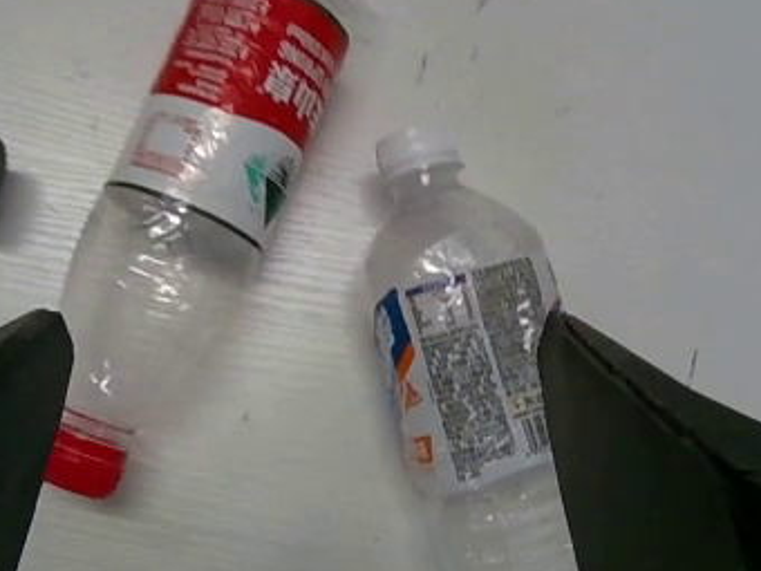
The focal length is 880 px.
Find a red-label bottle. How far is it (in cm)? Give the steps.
Position in the image: (211, 144)
Opposite edges: (115, 163), (271, 237)
Span in the image = √((271 - 115)² + (237 - 163)²) = 173 px
True span ≈ 6.0 cm
Distance = focal length × true span / span in the image = 880 × 6.0 / 173 = 30.5 cm
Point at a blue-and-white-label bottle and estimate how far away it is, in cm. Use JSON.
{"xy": [471, 413], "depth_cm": 28.9}
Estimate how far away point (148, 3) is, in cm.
37.2
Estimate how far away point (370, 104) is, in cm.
37.4
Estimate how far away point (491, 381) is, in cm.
29.1
